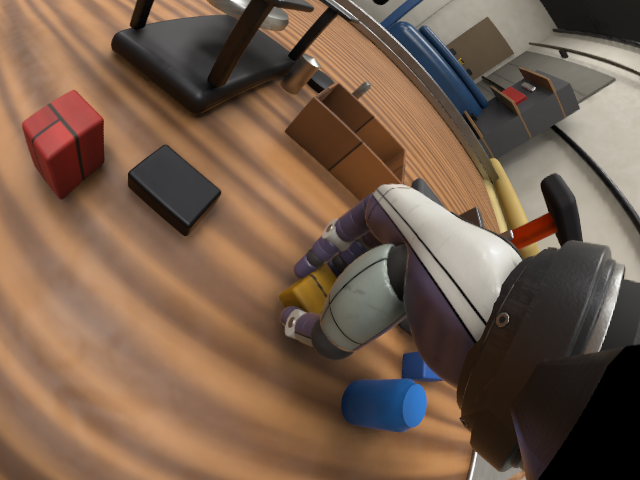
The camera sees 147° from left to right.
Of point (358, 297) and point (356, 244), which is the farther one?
point (356, 244)

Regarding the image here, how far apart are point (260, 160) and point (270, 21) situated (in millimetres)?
160

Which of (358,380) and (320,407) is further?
(358,380)

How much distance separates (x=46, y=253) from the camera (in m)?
0.084

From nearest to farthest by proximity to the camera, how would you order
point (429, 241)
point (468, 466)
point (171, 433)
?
point (429, 241) → point (171, 433) → point (468, 466)

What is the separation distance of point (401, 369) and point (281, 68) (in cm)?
39.9

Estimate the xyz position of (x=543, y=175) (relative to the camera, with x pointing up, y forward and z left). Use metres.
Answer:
(0.674, 1.800, -2.337)

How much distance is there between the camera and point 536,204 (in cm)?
174.2

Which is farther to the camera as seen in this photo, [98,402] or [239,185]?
[239,185]

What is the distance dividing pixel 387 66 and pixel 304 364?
1262 millimetres

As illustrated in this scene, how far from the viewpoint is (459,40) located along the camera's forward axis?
3.890 meters

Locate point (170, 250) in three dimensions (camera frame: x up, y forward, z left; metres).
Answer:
(-0.007, 0.143, 0.098)

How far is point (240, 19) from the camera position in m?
0.130

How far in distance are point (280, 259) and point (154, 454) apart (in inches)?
6.70

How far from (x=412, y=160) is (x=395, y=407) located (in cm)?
49.2

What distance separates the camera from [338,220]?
0.153 m

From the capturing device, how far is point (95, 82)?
12.9cm

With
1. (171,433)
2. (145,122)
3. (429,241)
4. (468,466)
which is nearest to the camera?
(429,241)

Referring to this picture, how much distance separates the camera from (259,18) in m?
0.131

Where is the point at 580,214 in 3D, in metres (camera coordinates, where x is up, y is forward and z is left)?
(0.214, 1.256, -2.182)

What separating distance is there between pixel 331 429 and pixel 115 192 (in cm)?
23.9

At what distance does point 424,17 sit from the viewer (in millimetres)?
3844

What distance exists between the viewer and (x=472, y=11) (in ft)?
10.641
